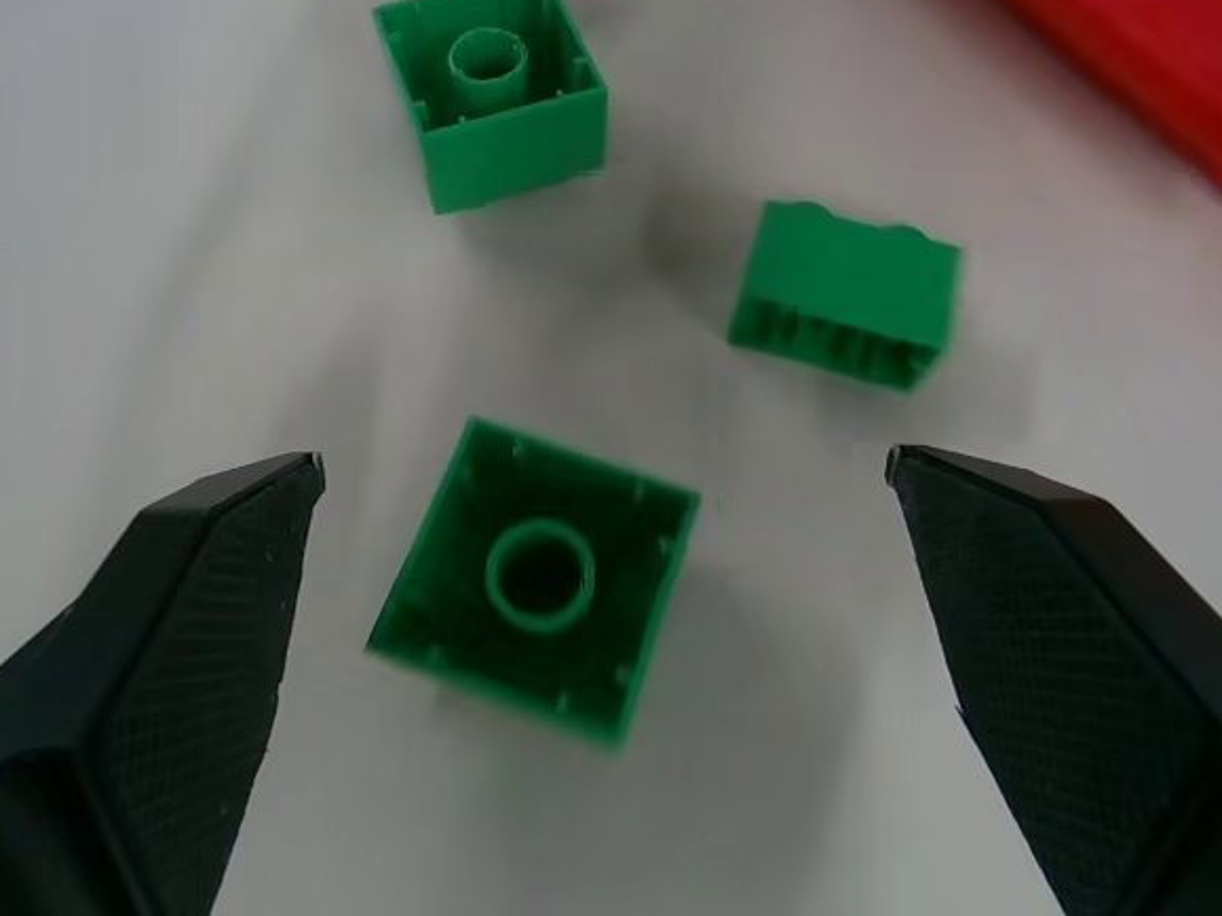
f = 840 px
will need to grip the small green block located at 851,298, how wide is it
Answer in mm. Digits only.
=> 31
Give the depth of the small green block located at 851,298 relative to the camera. Answer in mm. Digits only.
=> 125
